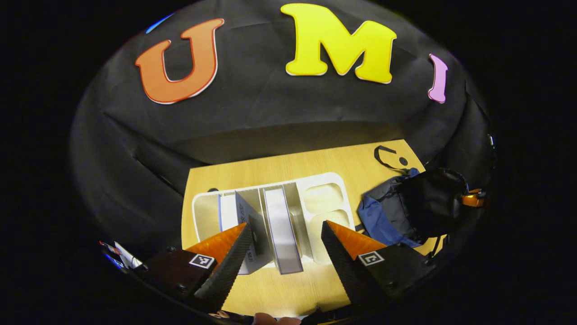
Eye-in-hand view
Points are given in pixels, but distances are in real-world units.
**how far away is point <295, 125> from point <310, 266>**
The distance is about 459 millimetres.

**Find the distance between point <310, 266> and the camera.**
289 millimetres or so.

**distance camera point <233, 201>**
Looks like 206 millimetres.

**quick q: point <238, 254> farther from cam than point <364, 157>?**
nope

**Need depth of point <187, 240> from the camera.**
Somewhere near 332 millimetres.

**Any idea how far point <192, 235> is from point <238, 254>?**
Estimated: 413 millimetres.

